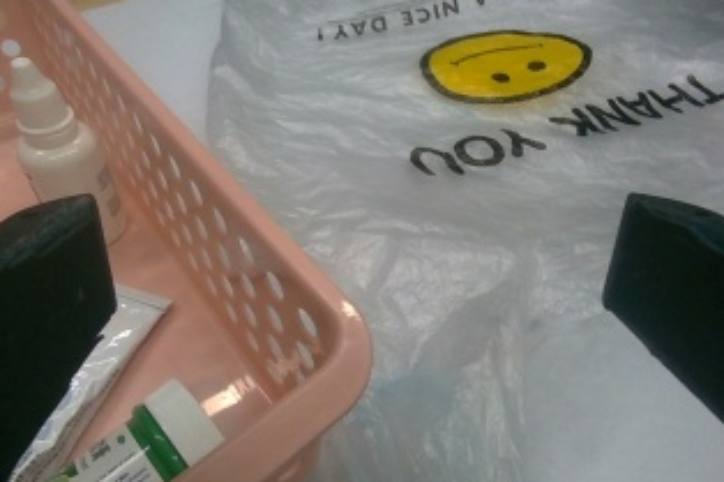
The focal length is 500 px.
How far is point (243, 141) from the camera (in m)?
0.284
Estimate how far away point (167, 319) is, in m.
0.204
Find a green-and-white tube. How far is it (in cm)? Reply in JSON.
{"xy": [134, 450], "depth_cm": 13.4}
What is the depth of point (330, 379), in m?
0.104
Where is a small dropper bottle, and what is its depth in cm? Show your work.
Position in the image: (61, 148)
Endpoints: (23, 169), (95, 133)
Apparent size = √((95 - 23)² + (169 - 133)²) = 80 px
Physical size ≈ 3.0 cm
Distance from the camera = focal length × physical size / apparent size = 500 × 3.0 / 80 = 18.8 cm
